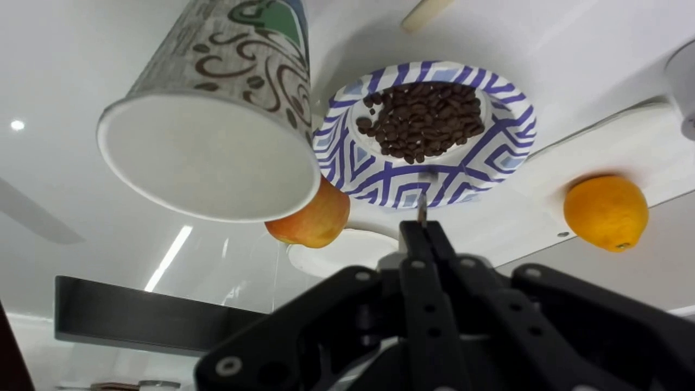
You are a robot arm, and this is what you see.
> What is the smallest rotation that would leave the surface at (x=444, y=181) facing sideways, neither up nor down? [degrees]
23°
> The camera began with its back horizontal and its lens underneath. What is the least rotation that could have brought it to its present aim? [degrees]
59°
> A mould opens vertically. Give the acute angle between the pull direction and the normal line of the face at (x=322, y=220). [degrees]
39°
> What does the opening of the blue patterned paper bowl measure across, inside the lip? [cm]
13.1 cm
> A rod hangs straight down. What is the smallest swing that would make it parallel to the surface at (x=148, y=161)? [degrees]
44°
